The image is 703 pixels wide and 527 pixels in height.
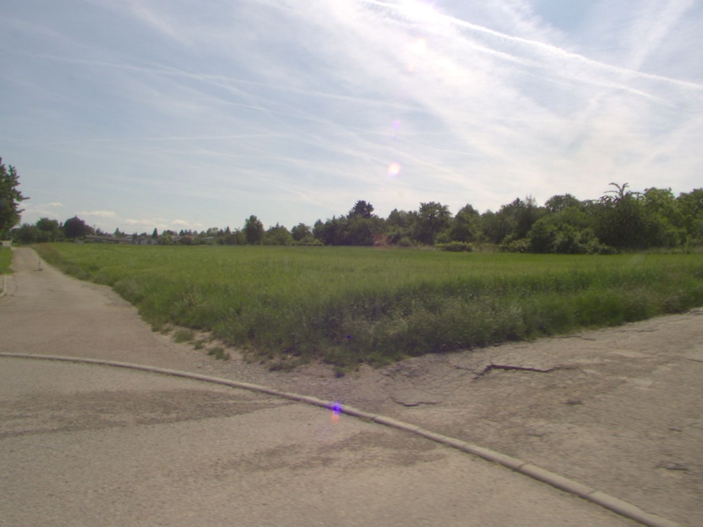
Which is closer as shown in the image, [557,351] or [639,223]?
[557,351]

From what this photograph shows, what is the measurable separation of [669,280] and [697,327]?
4.06 m

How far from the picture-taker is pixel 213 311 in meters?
10.1

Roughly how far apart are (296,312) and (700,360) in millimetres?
5600

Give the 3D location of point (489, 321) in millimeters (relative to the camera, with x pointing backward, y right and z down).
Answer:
(-7579, 2099, 846)

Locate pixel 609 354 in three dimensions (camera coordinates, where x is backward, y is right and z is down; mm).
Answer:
(-6570, 3404, 1160)

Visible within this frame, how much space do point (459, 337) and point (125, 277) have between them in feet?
61.0

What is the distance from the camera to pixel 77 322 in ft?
37.1

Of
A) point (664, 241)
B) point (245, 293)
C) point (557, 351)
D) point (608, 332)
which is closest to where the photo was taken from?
point (557, 351)

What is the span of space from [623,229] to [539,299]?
6594cm

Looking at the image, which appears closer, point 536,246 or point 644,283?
point 644,283

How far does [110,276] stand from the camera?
79.1ft

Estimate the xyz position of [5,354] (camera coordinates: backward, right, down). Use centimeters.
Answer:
(-779, -528, 134)

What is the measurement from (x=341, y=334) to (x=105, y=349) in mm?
3795

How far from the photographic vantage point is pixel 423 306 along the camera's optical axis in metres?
8.38

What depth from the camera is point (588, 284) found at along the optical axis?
1107cm

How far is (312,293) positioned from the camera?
8.57 meters

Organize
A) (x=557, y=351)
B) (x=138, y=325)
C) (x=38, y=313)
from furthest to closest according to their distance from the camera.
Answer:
(x=38, y=313) → (x=138, y=325) → (x=557, y=351)

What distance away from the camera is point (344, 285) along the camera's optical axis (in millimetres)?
9972

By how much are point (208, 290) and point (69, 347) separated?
372 cm

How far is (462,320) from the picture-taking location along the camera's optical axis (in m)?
7.40

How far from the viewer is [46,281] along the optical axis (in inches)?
896

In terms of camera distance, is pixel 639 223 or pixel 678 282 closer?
pixel 678 282
